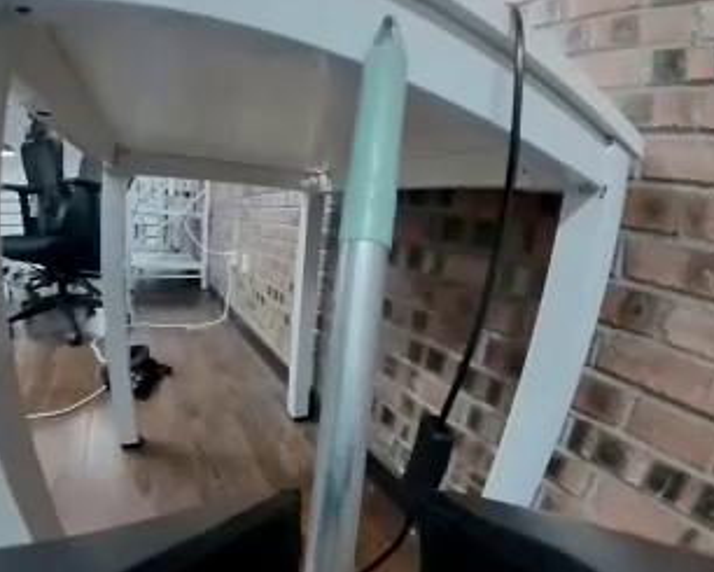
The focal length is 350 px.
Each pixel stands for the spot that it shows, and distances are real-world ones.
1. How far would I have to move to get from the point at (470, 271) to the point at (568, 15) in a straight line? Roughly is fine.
432 mm.
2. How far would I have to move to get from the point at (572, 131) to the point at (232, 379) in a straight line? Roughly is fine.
1282 mm.
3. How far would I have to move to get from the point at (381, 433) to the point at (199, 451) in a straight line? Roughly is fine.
484 mm.
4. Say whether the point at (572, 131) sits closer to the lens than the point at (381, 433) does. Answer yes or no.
Yes.
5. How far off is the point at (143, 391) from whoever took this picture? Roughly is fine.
1060 mm.
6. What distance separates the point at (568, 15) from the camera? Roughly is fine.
412 mm.
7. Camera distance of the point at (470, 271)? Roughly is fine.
574 mm.
